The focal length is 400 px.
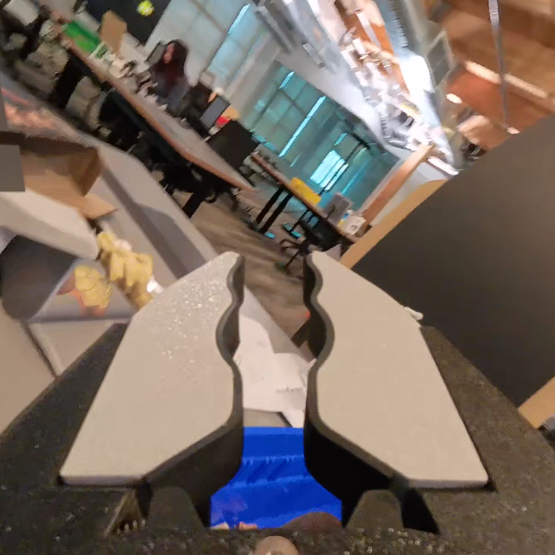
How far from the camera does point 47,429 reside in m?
0.069

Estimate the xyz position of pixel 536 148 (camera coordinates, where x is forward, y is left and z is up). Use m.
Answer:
(0.625, -0.396, 0.194)

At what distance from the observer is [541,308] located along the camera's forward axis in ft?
1.643

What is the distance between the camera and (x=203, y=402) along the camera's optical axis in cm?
7.5

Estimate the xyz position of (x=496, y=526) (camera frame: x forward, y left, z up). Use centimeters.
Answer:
(5.7, -3.1, -3.6)

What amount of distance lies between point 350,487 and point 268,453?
230 mm

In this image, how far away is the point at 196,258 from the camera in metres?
0.741

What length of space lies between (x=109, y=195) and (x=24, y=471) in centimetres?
71.5

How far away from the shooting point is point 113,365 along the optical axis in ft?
0.269

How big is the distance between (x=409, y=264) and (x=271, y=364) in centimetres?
24.8

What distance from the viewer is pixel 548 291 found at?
0.507 meters

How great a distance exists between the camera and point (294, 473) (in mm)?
325

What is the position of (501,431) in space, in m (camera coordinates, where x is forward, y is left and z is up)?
(0.071, -0.040, -0.028)

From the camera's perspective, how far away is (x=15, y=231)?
150 mm

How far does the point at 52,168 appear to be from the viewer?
2.077 feet
